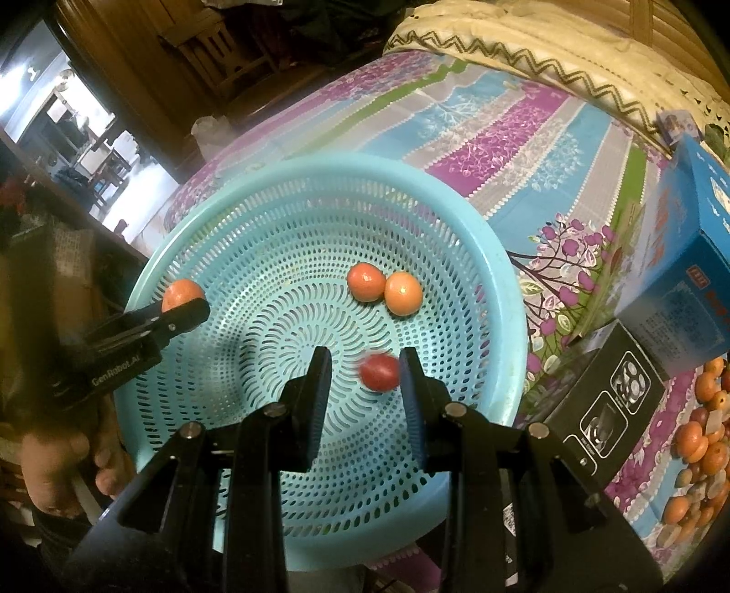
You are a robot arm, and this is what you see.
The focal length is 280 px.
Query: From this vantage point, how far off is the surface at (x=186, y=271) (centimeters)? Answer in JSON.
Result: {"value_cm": 27.4}
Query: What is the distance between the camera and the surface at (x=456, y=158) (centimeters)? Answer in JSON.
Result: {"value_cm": 35.3}
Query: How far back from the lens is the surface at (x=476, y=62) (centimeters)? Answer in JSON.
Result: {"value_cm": 48.8}
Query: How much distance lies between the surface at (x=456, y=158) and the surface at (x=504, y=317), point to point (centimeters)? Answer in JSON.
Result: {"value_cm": 29.3}
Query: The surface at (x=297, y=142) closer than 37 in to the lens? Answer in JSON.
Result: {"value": true}
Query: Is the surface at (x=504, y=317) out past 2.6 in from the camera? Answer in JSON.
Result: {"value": true}
